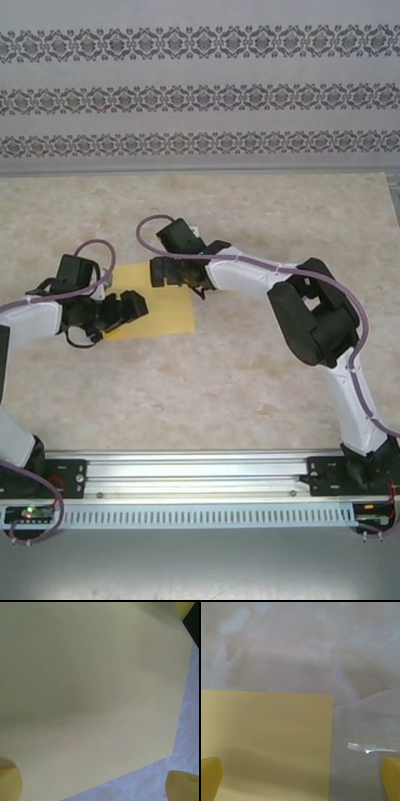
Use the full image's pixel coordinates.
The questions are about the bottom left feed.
How do I get my jaws over to the paper located at (67, 684)? Need all three directions. A rough figure will do. Use a full sentence.
The TCP reaches the paper located at (67, 684) after a tool-frame translation of 14 millimeters left, 43 millimeters up and 27 millimeters forward.
